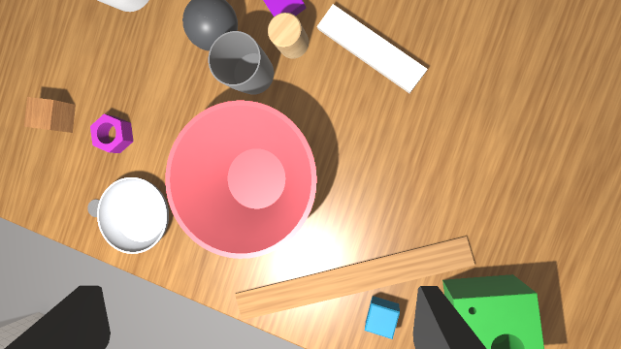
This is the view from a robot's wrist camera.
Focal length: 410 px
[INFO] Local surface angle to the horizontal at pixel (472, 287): 90°
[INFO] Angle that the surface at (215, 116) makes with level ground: 57°
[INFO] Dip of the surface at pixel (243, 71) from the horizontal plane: 0°
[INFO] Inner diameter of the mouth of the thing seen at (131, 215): 0.082 m
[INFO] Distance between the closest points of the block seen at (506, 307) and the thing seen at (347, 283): 0.008 m
